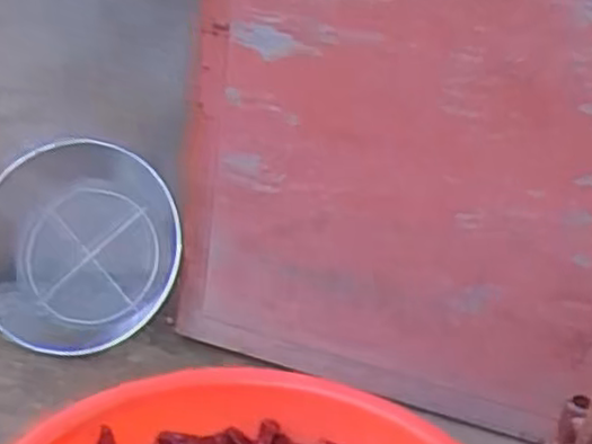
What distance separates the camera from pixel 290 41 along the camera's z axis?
3.697 feet

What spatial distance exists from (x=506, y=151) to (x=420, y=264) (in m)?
0.22

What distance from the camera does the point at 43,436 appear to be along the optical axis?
922 millimetres

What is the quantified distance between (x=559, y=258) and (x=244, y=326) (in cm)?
52.5

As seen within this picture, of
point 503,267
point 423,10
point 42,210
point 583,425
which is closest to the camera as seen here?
point 583,425

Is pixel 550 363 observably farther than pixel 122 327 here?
No

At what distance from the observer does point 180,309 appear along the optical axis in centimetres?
141.7

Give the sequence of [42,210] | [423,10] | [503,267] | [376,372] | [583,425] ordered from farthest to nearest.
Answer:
[42,210]
[376,372]
[503,267]
[423,10]
[583,425]

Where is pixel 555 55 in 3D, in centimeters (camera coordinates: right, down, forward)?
(33.4, -21.4, 102.5)

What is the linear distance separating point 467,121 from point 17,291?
0.86 meters

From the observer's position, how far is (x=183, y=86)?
1239 mm

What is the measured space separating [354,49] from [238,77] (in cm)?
18.9

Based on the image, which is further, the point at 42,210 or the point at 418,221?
the point at 42,210

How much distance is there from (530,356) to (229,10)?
68.5 cm

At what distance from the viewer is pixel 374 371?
1295mm

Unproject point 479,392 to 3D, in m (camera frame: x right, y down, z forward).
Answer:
(0.288, 0.268, 1.246)

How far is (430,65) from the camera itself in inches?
42.22

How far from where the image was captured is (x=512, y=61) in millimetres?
1040

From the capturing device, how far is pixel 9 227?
1.44m

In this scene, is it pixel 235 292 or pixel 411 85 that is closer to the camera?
pixel 411 85

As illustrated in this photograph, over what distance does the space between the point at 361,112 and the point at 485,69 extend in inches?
6.94

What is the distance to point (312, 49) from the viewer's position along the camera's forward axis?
1.11 meters

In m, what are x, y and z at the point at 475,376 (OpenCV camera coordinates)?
(0.281, 0.243, 1.245)
